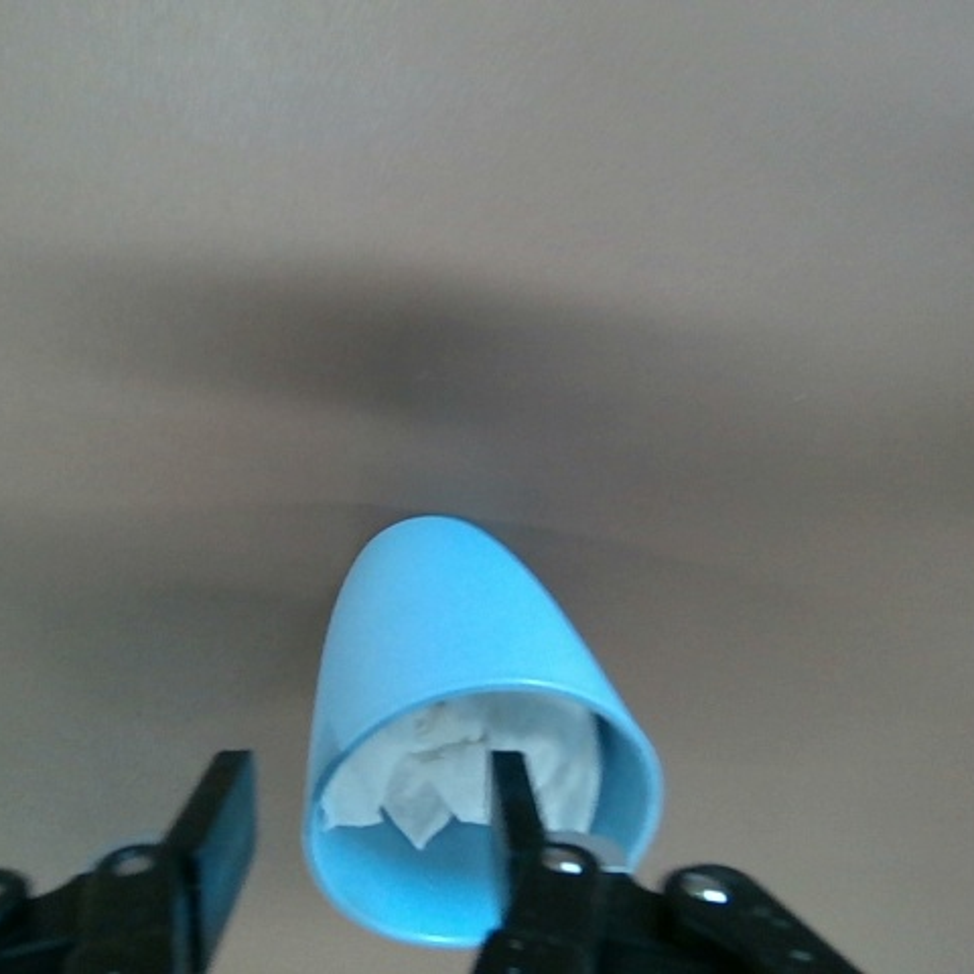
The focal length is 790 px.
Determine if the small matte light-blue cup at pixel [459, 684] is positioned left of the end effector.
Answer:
No.
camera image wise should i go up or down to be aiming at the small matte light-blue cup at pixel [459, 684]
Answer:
up
